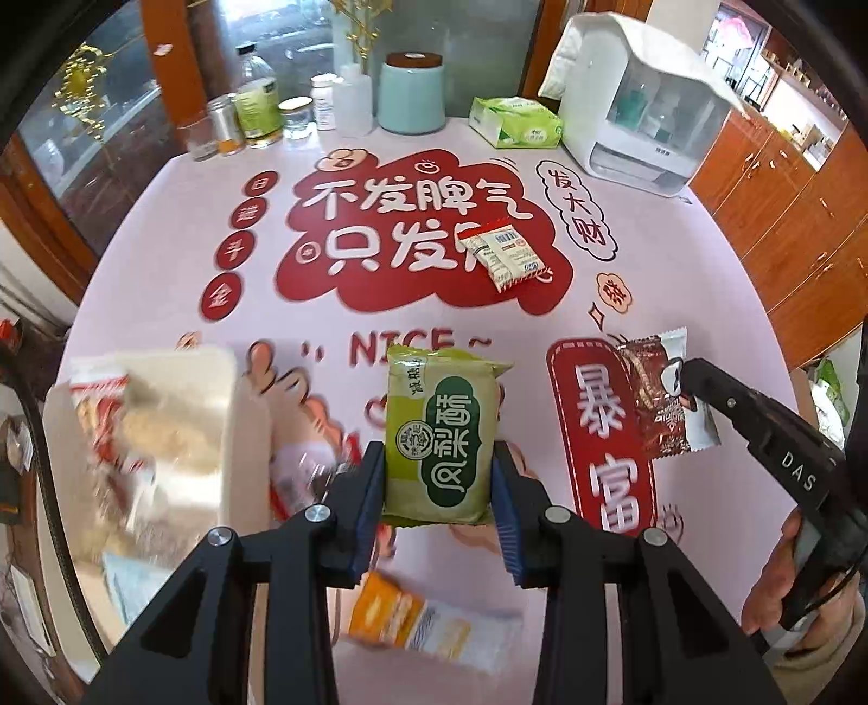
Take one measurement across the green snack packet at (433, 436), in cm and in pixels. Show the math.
Actual size ≈ 3.6 cm
Edge pixels: (385, 434), (494, 440)
Size in the image = √((494 − 385)² + (440 − 434)²) = 109 px
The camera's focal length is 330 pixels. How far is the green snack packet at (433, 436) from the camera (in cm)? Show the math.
Distance from the camera = focal length × actual size / size in the image = 330 × 3.6 / 109 = 10.9 cm
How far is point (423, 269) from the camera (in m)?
0.33
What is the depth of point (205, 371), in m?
0.20
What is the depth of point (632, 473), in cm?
25.9
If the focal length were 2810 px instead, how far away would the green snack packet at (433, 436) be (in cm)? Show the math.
Distance from the camera = focal length × actual size / size in the image = 2810 × 3.6 / 109 = 92.8 cm
